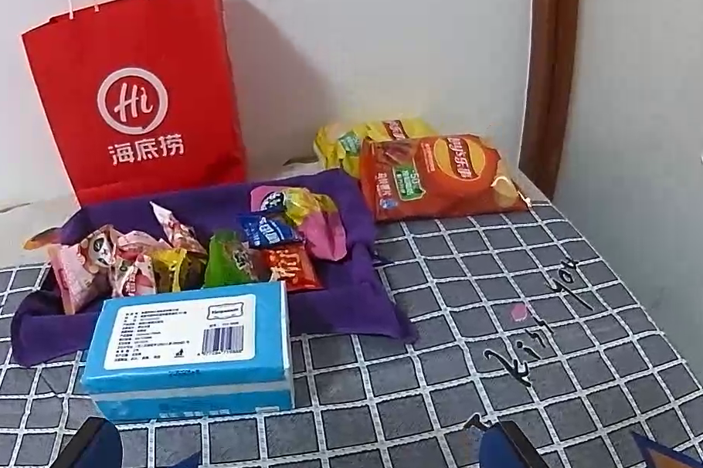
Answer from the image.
1. The blue box: how wide?
roughly 9.7 cm
2. Which would the camera see as farther away: the purple cloth at (354,302) or the red paper bag?
I think the red paper bag.
3. what is distance of the blue box to the camera
Around 32.8 cm.
